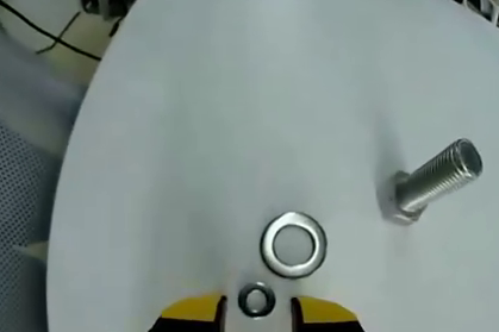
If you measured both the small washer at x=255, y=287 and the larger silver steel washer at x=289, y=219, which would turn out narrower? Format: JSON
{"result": "small washer"}
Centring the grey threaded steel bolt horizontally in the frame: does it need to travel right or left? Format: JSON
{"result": "left"}
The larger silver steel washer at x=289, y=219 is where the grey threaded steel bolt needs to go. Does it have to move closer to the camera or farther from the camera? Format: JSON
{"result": "farther"}
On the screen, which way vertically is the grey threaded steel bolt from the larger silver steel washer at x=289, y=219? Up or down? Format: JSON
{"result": "up"}
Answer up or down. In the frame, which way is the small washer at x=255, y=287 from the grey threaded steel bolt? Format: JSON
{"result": "down"}
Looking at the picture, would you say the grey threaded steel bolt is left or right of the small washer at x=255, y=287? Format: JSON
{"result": "right"}
